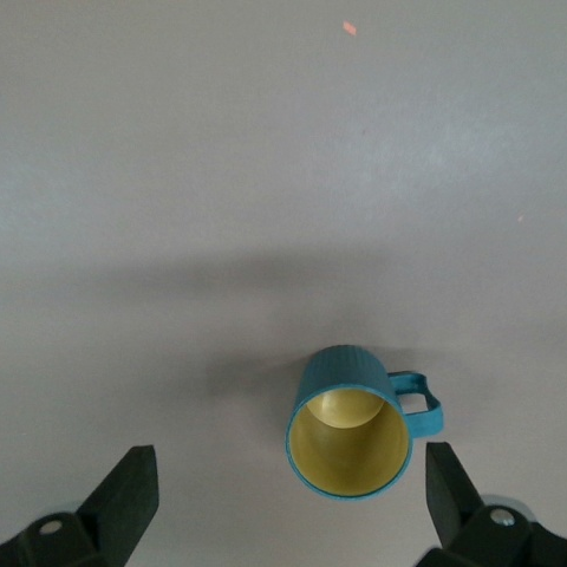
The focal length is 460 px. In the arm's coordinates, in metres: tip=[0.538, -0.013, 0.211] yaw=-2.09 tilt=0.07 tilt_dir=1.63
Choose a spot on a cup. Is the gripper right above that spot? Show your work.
Cup: at (349, 435)
Where the gripper would land: (321, 317)
Error right in the picture ~ 0.023 m
Error up in the picture ~ -0.095 m
Picture right, in the arm's axes = (cos(yaw), sin(yaw)) = (cos(-2.09), sin(-2.09)) = (-0.496, -0.868)
Picture up, in the arm's axes = (-sin(yaw), cos(yaw)) = (0.868, -0.496)
Move = error right * picture right + error up * picture up = 0.023 * (-0.496, -0.868) + (-0.095) * (0.868, -0.496) = (-0.094, 0.027) m
New position = tip + move = (0.538, -0.013) + (-0.094, 0.027) = (0.444, 0.014) m
Distance to move = sqrt((-0.094)**2 + 0.027**2) = 0.098 m
Lined up (within 0.02 m)? 0.098 >= 0.02, so no
